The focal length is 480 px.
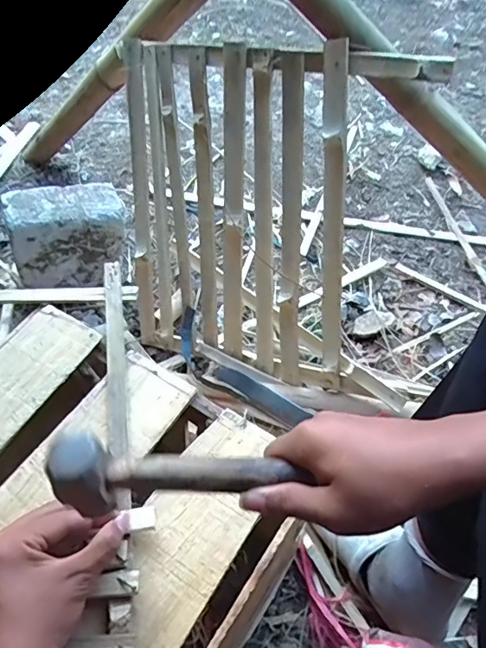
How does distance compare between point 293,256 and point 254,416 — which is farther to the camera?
point 254,416

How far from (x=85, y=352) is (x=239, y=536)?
25.1cm

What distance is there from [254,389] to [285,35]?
129.1cm

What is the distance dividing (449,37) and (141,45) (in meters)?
1.264

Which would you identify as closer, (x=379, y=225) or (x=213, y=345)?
(x=213, y=345)

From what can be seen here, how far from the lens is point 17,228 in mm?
783

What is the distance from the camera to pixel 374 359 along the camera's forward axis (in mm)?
923

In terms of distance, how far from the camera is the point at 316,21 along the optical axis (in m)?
0.567

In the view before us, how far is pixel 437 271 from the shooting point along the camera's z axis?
1.052m

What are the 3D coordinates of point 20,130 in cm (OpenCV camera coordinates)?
(-58.6, -50.9, 126.9)

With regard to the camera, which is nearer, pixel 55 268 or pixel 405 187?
pixel 55 268

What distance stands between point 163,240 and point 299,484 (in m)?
0.590

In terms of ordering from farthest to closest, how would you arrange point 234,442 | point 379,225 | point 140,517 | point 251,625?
point 379,225 > point 251,625 > point 234,442 > point 140,517

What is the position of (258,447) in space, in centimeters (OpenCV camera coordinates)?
(1.4, 11.8, 46.1)

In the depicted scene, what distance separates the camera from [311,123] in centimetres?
62.7

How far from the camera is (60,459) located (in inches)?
11.54

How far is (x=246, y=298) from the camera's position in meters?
0.834

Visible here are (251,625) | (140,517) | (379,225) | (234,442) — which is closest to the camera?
(140,517)

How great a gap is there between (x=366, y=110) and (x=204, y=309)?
0.837 metres

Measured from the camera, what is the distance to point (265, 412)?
2.628 feet

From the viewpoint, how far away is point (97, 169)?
3.841 feet

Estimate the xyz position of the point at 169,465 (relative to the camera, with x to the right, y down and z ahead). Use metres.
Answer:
(-0.050, 0.096, 0.326)

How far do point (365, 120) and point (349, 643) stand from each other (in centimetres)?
119.8
